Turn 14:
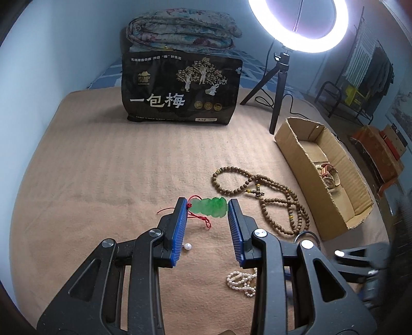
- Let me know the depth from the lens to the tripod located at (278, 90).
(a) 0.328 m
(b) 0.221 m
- a
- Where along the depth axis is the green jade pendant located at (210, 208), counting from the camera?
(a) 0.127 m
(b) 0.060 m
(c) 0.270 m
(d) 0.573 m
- a
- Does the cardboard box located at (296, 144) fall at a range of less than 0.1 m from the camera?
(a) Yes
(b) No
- b
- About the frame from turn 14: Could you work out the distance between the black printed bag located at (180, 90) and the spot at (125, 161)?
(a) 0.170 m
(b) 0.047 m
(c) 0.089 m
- a
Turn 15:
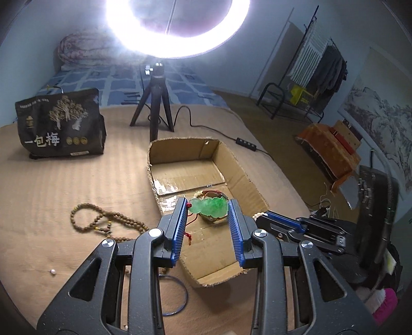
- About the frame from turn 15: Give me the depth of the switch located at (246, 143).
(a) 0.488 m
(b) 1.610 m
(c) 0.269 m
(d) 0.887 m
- a
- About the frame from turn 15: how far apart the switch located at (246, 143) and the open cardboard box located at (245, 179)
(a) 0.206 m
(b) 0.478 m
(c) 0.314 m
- a
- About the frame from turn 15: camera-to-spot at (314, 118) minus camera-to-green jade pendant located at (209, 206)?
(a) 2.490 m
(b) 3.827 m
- a
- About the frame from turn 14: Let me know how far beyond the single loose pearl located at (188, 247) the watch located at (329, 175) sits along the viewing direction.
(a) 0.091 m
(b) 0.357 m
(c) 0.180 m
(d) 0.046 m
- a
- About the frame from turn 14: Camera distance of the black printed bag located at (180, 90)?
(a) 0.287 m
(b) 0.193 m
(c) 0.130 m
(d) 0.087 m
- a
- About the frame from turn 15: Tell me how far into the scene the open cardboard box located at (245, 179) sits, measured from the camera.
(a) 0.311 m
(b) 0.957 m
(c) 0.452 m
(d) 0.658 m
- a
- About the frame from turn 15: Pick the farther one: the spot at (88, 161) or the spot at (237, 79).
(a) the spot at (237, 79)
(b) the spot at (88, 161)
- a
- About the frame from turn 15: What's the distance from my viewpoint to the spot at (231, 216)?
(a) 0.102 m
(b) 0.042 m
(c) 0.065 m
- a
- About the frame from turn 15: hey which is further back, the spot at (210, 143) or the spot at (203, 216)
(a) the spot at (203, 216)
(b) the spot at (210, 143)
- b
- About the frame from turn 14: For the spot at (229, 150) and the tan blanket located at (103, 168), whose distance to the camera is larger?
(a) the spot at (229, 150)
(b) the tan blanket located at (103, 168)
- a
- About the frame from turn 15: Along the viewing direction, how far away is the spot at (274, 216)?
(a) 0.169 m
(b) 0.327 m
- a
